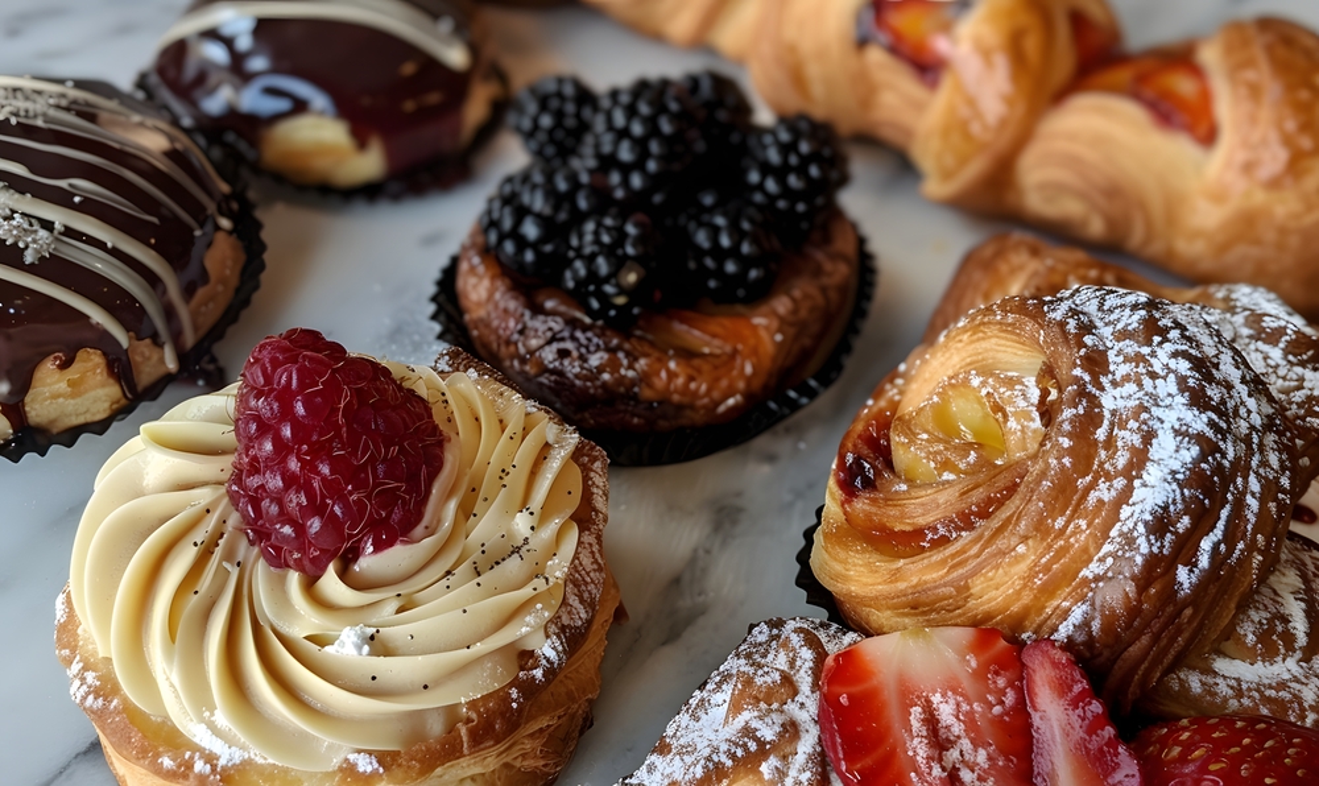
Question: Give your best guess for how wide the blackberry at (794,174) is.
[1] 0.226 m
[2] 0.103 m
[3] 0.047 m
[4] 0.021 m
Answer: 4

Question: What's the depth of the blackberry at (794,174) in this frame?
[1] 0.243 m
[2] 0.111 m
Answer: 1

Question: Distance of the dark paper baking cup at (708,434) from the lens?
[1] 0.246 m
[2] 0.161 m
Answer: 1

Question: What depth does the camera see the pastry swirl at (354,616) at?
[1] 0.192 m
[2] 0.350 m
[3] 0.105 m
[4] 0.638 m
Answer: 1

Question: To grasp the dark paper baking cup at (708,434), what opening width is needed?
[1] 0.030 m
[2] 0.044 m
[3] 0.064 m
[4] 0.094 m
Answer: 3

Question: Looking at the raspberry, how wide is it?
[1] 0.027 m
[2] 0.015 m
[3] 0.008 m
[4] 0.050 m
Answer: 1

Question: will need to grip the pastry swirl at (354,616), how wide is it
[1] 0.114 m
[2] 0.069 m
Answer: 2

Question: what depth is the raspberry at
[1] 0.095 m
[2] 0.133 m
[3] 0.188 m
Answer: 3

